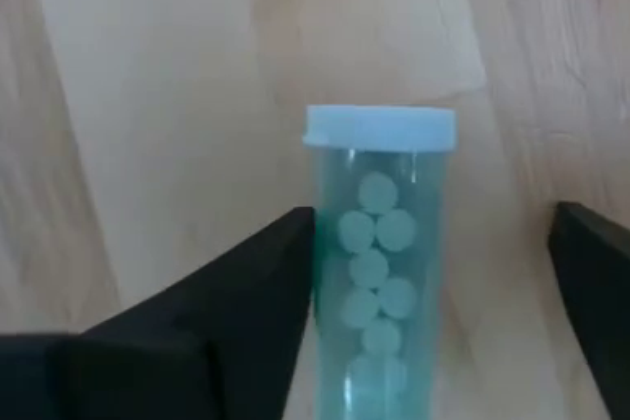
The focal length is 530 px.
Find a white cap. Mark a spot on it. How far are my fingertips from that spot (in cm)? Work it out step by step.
Where the fingertips would meet: pixel (439, 228), depth ≈ 10.9 cm
White cap: pixel (389, 129), depth ≈ 8.7 cm
Ahead = object depth − fingertip depth = 8.7 − 10.9 = -2.2 cm
Right of the fingertips ≈ -1.0 cm
Down from the fingertips ≈ -2.0 cm
Distance = √(ahead² + right² + down²) = √((-2.2)² + (-1.0)² + (-2.0)²) = 3.1 cm
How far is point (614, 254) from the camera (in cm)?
8.2
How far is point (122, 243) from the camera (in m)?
0.109
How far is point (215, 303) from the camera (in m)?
0.065
